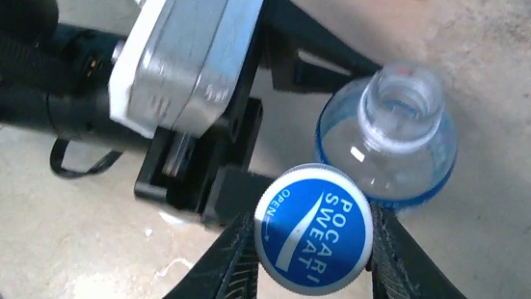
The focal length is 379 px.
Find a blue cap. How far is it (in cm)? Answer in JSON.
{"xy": [315, 228], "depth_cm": 8.6}
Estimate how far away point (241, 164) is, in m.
0.187
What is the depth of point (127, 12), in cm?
35.0
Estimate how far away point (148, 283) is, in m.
0.250
